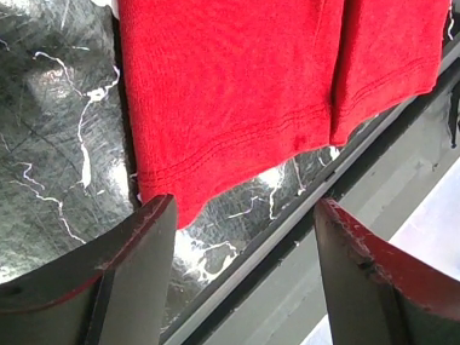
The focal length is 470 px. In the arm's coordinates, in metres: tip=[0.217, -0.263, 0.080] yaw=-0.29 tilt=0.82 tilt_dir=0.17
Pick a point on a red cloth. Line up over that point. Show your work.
Red cloth: at (251, 70)
Where the gripper would land: (134, 134)
Error right in the picture: about 0.063 m
Error up in the picture: about 0.012 m
Picture right, in the arm's axes = (cos(yaw), sin(yaw)) = (cos(-0.29), sin(-0.29)) = (0.958, -0.286)
Picture up, in the arm's axes = (-sin(yaw), cos(yaw)) = (0.286, 0.958)
Move = error right * picture right + error up * picture up = 0.063 * (0.958, -0.286) + 0.012 * (0.286, 0.958) = (0.064, -0.007) m
Target = tip + move = (0.217, -0.263) + (0.064, -0.007) = (0.281, -0.270) m
Distance to move = sqrt(0.064^2 + (-0.007)^2) = 0.064 m
Lined up to begin with (within 0.02 m)? 0.064 >= 0.02, so no
